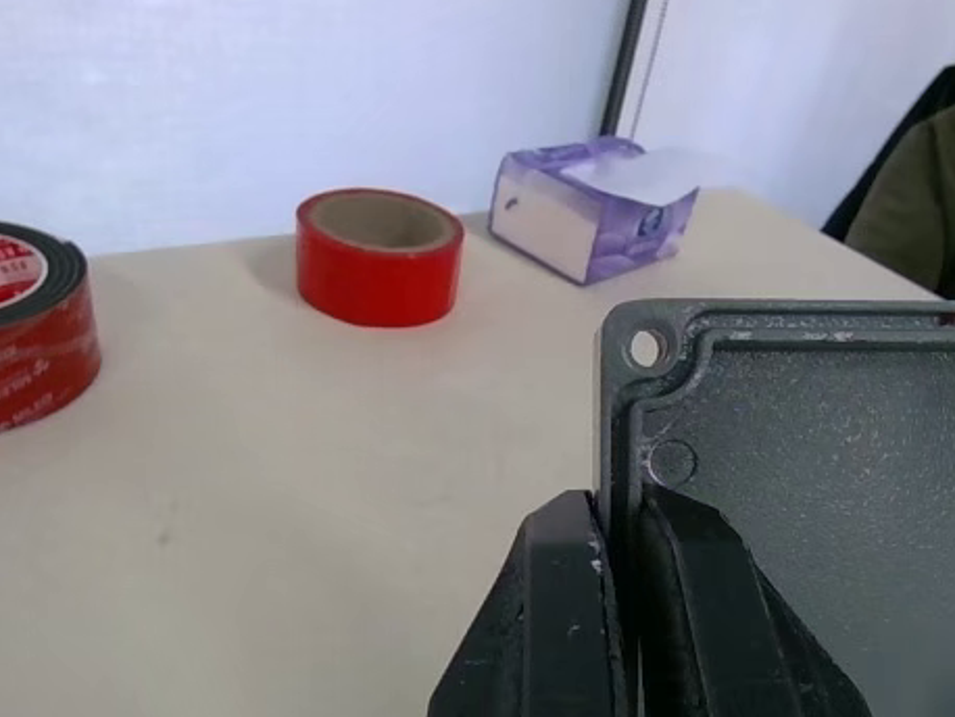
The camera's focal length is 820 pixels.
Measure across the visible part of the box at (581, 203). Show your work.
Real size ≈ 14.6 cm
Edges: (500, 175), (681, 239)
Size in the image = √((681 - 500)² + (239 - 175)²) = 192 px
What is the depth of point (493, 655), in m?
0.068
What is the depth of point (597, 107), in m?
1.004
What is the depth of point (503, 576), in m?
0.076
